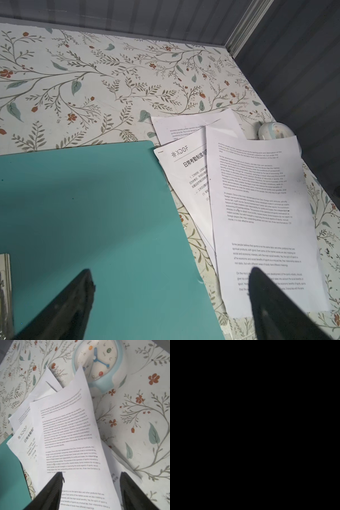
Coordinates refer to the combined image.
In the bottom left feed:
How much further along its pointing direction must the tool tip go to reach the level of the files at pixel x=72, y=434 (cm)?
About 11.6 centimeters.
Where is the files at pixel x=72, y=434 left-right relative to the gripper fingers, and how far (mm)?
Left by 40 millimeters.
